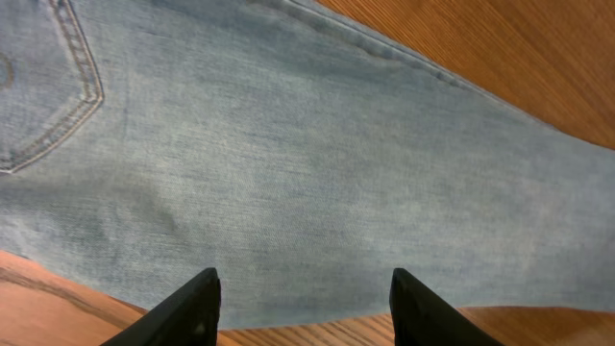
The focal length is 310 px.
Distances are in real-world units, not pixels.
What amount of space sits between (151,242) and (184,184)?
0.05m

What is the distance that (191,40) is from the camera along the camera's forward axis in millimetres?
204

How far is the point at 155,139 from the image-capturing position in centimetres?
20.8

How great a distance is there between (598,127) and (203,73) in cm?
37.1

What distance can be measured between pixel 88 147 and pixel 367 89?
19.7 centimetres

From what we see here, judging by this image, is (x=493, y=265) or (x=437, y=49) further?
(x=493, y=265)

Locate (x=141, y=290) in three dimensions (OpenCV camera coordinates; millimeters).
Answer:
(-119, 84, 221)

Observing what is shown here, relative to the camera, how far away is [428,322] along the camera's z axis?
67 mm

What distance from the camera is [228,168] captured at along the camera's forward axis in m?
0.22

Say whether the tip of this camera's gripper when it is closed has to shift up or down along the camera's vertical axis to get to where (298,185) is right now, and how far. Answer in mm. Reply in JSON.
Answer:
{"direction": "up", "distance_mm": 25}

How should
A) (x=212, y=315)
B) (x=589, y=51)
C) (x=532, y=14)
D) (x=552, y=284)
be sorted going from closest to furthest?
(x=212, y=315), (x=532, y=14), (x=589, y=51), (x=552, y=284)

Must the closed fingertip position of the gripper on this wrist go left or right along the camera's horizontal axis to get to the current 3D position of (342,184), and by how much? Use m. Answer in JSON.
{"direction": "right", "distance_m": 0.028}

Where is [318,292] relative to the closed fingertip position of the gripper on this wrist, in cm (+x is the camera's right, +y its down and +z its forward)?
(0.9, 6.4, 16.1)

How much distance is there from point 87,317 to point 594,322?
49.9 centimetres

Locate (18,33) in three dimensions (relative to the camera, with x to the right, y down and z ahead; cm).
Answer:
(-17.0, -8.3, 18.1)

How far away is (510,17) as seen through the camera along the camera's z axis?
26.2 cm

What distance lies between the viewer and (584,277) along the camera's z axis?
13.14 inches

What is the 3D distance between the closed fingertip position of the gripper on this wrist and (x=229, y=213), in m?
0.14

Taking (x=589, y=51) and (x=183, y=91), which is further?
(x=589, y=51)

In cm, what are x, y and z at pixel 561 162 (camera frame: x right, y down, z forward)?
(24.7, -1.1, 30.1)

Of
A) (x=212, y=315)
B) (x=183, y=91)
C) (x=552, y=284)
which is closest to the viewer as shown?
(x=212, y=315)

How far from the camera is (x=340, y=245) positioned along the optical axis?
255mm

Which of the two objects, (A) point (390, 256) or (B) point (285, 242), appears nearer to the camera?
(B) point (285, 242)

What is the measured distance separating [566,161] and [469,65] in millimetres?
149

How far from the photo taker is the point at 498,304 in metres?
0.31

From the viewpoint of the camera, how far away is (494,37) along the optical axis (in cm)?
26.1

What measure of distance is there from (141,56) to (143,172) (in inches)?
2.97
